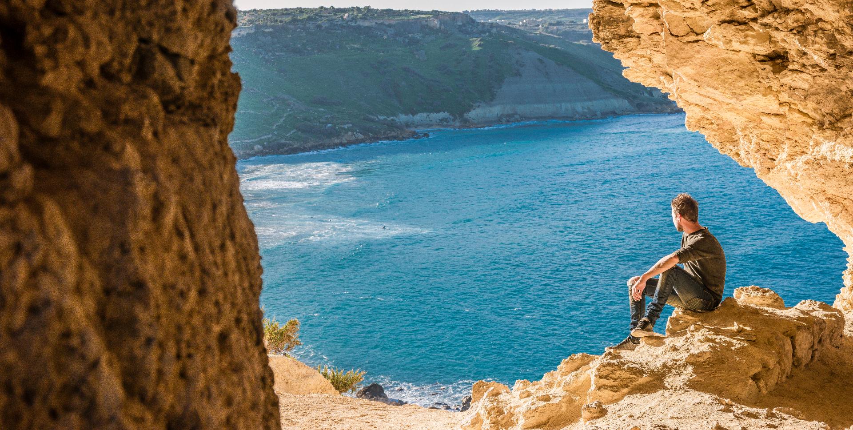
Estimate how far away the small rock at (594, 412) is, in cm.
580.1
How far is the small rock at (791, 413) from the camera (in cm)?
531.2
